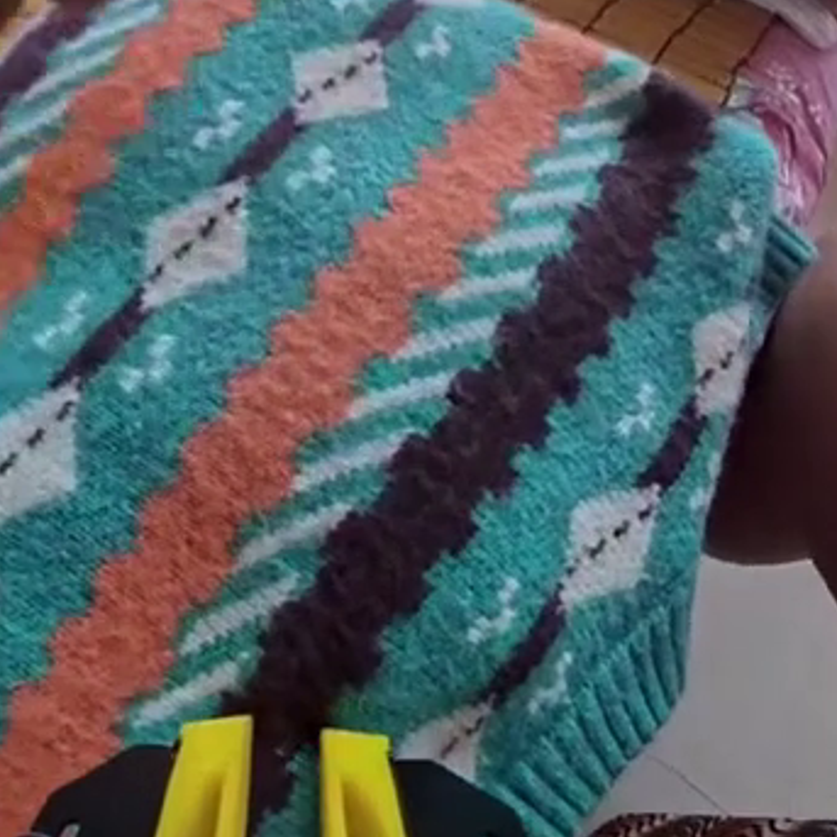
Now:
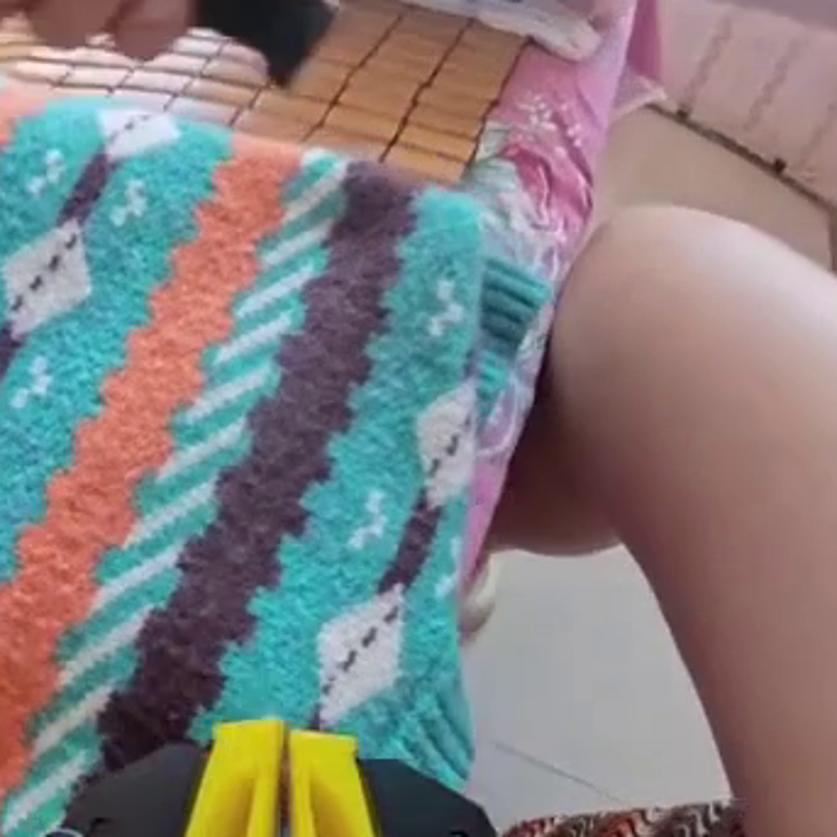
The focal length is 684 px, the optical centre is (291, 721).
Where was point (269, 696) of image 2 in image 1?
[516, 551]
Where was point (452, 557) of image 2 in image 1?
[709, 472]
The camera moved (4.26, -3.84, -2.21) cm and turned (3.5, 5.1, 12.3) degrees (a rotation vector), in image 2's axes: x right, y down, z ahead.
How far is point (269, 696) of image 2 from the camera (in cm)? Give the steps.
Match in image 1: (516, 551)
Lens distortion: too large to triangulate
Estimated depth: about 20.9 cm
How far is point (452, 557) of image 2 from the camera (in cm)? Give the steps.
Match in image 1: (709, 472)
Lens distortion: too large to triangulate
Estimated depth: about 21.8 cm
